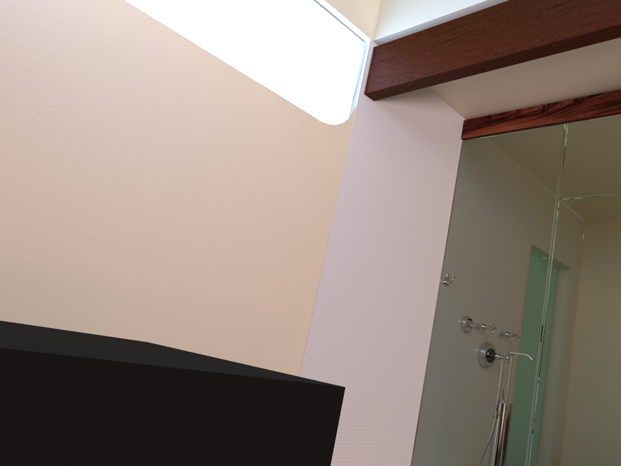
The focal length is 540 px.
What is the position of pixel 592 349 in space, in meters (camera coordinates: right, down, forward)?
(1.41, 0.48, 2.69)

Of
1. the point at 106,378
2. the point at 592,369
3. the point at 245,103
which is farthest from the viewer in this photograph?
the point at 592,369

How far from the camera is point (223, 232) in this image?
2.23 meters

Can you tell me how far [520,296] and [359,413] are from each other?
1111 millimetres

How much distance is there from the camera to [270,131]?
2.42 metres

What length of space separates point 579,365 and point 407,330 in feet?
2.99

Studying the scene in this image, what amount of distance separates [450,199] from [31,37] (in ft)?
8.41

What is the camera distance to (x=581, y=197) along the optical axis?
295 cm

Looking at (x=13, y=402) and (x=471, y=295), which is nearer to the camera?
(x=13, y=402)

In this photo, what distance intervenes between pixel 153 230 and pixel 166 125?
1.34 ft

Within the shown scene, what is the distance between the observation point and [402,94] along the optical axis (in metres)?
3.15

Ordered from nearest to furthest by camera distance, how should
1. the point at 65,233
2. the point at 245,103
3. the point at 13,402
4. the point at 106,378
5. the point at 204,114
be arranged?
the point at 13,402 < the point at 106,378 < the point at 65,233 < the point at 204,114 < the point at 245,103

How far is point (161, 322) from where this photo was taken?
2.02 meters

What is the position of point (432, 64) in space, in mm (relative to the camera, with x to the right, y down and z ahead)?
(595, -928, 2628)

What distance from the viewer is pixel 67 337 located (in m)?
1.14

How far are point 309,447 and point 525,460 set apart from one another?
2.20 meters

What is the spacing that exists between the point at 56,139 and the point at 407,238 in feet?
6.56

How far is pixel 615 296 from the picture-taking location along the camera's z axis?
269 centimetres

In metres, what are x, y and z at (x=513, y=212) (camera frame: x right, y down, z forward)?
(1.21, -0.25, 3.20)

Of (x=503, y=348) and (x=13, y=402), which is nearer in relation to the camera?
(x=13, y=402)

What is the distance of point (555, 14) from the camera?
2243 millimetres

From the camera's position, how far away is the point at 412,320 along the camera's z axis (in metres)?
3.19
